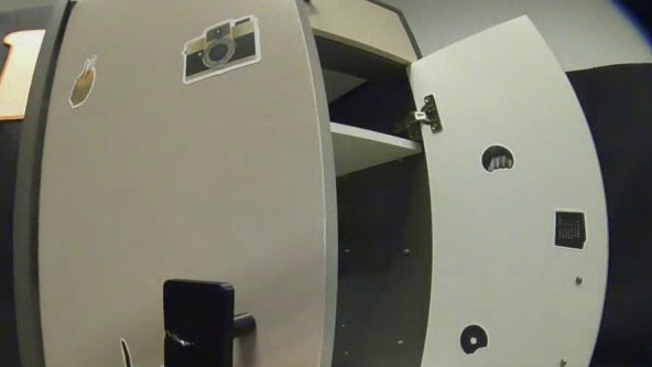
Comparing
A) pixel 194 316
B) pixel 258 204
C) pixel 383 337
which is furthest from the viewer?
pixel 383 337

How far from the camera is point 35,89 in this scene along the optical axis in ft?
0.769

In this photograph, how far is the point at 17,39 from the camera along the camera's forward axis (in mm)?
527

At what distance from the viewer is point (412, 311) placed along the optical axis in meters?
0.488

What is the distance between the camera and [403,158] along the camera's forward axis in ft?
1.773

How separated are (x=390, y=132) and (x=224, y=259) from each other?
1.555 ft

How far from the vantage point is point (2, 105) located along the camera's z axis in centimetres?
48.3

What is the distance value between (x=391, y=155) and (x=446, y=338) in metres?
0.301

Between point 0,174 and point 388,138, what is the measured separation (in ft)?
2.298

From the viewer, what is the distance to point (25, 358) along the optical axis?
17.0cm

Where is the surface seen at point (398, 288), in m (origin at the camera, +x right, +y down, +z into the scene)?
(0.121, 0.174, 0.525)

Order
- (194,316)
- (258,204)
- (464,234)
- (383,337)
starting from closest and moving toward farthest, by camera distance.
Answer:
(194,316)
(258,204)
(464,234)
(383,337)

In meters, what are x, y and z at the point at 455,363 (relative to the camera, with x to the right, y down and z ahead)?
(0.192, 0.239, 0.388)

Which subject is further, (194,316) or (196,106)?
(196,106)

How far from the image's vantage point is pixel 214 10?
0.547 ft

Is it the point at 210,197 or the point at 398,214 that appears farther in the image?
the point at 398,214

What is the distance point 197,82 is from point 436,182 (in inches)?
15.08

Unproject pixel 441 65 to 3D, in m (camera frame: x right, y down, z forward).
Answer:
(0.175, -0.189, 0.456)

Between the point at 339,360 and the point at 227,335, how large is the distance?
63.8 cm

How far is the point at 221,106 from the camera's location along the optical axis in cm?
14.9

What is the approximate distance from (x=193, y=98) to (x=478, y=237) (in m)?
0.370

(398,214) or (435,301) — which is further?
(398,214)

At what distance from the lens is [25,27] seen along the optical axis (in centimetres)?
55.3
